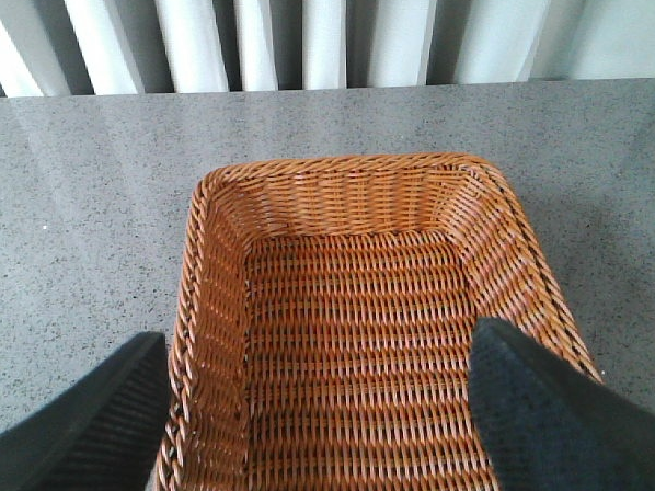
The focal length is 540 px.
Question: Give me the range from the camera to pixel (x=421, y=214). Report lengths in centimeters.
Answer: 45.5 cm or so.

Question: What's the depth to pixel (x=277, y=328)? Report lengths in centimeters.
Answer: Looks like 39.4 cm.

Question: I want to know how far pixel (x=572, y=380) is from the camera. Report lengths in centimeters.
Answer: Maybe 8.3 cm.

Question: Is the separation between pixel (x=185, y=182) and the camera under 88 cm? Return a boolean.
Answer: True

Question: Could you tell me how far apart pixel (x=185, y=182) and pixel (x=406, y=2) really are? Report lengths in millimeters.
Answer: Somewhere around 295 mm.

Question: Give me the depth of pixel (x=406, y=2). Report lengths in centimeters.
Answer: It's about 55.4 cm away.

